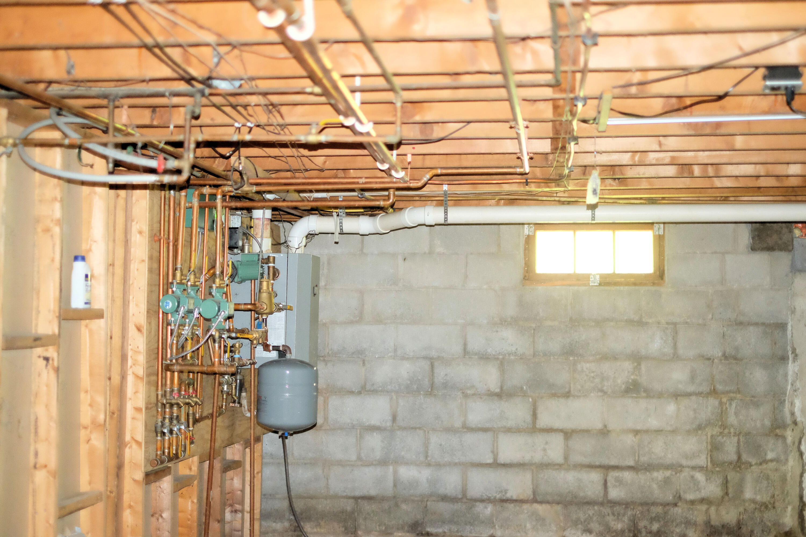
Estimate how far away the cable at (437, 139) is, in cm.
459.1
